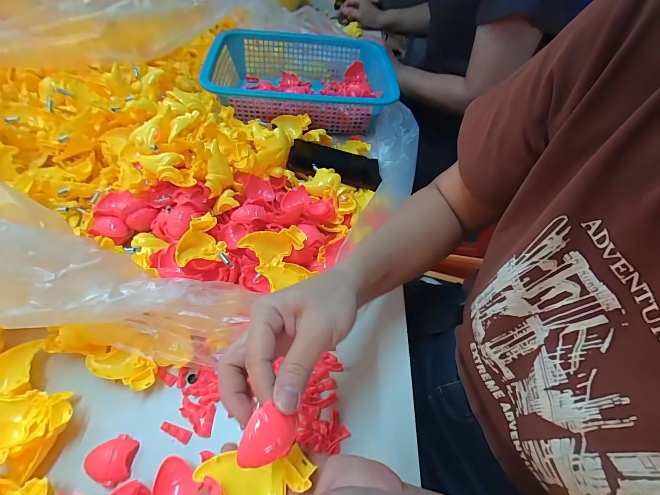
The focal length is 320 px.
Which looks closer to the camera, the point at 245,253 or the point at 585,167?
the point at 585,167

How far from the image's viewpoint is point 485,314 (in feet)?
0.94

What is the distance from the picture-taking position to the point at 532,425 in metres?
0.25

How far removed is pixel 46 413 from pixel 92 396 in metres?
0.04

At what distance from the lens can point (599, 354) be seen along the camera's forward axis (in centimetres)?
21.5

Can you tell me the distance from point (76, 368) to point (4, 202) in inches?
7.41

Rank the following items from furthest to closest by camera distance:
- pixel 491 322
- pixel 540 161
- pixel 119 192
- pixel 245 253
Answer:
pixel 119 192 > pixel 245 253 > pixel 491 322 > pixel 540 161

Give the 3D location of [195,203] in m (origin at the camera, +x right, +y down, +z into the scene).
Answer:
(-0.180, -0.059, 0.422)

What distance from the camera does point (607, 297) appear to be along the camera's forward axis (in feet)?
0.69

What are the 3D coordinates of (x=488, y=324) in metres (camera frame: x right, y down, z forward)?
(0.143, 0.069, 0.284)

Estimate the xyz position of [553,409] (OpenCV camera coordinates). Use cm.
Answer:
(16.3, 11.8, 23.0)

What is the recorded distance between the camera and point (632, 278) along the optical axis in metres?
0.20

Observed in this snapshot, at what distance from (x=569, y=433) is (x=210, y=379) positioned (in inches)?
12.71

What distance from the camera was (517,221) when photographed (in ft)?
0.89

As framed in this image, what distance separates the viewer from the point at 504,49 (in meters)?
0.62

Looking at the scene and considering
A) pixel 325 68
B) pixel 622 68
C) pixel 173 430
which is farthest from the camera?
pixel 325 68

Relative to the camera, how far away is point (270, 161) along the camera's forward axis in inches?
18.81

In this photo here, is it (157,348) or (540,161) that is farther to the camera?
(157,348)

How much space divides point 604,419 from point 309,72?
75.2cm

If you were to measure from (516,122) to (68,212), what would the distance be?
0.53 metres

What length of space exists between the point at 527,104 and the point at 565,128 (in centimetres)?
4.2

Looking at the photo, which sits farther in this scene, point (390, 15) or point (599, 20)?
point (390, 15)

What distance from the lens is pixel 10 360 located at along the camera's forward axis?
13.08 inches
